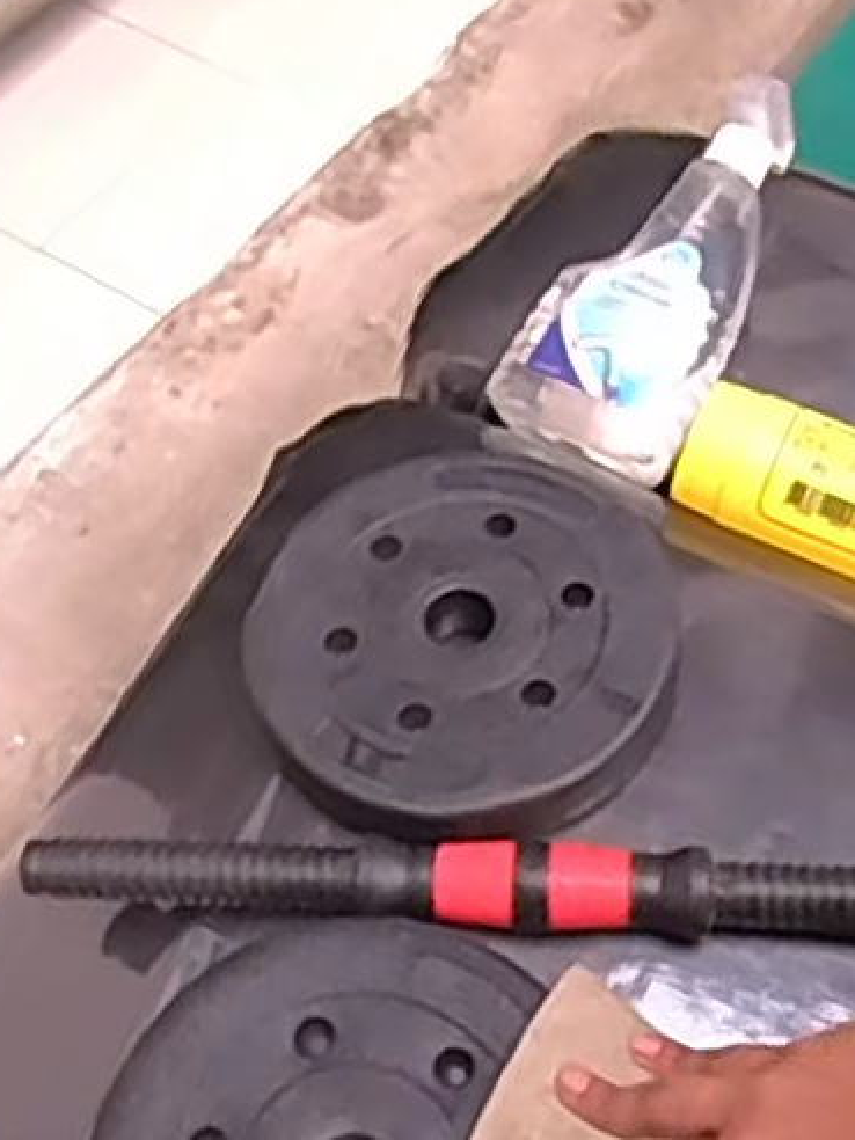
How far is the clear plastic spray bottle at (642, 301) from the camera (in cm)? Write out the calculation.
Endpoints: (769, 76), (567, 447)
Actual size ≈ 20.8 cm
Size in pixels = √((769 − 567)² + (447 − 76)²) = 422 px
Focal length ≈ 1640 px
Depth = focal length × actual size / size in pixels = 1640 × 20.8 / 422 = 80.8 cm
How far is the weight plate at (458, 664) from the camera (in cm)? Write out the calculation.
Endpoints: (240, 639), (678, 639)
Actual size ≈ 18.2 cm
Size in pixels = 678 − 240 = 438 px
Depth = focal length × actual size / size in pixels = 1640 × 18.2 / 438 = 68.1 cm
